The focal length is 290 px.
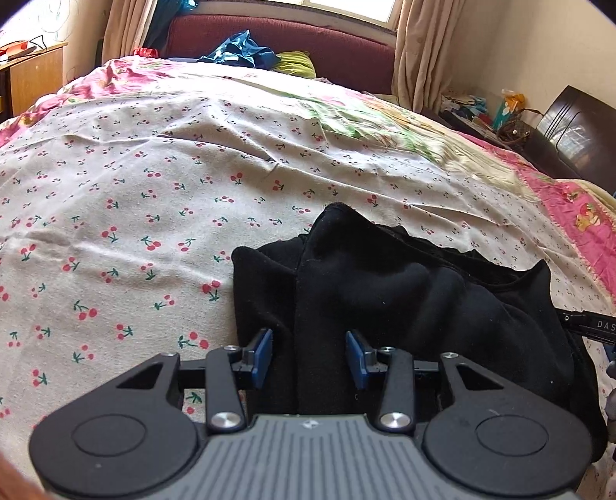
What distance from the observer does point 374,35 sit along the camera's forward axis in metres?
1.621

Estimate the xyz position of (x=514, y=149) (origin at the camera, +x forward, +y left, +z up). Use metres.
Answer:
(1.221, -1.127, 0.575)

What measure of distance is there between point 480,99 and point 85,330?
2.338 m

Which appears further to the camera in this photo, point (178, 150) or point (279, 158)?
point (279, 158)

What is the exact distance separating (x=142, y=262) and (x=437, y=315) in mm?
207

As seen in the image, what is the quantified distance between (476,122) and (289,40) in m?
1.300

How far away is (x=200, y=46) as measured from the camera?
150.9 cm

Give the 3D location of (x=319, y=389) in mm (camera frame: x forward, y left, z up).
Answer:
(129, -6, -68)

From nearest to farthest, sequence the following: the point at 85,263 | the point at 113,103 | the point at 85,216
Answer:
the point at 85,263
the point at 85,216
the point at 113,103

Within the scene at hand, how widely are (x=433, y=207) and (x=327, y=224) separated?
9.33 inches

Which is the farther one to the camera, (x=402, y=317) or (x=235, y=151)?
(x=235, y=151)

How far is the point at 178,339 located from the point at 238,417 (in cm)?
11.0

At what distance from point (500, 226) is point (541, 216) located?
280mm

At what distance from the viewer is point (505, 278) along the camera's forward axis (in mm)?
242

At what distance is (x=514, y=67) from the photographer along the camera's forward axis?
4.320 feet

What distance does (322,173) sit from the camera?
0.356 meters

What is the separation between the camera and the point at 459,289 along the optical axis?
19.5cm

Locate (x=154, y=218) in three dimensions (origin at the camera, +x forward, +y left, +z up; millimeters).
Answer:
(217, 128, 28)

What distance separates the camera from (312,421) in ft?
0.191

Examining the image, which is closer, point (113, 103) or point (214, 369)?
point (214, 369)

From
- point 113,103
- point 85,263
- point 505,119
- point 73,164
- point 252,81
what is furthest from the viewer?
point 505,119

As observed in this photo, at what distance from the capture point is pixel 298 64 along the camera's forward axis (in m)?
1.537

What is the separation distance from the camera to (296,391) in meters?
0.133
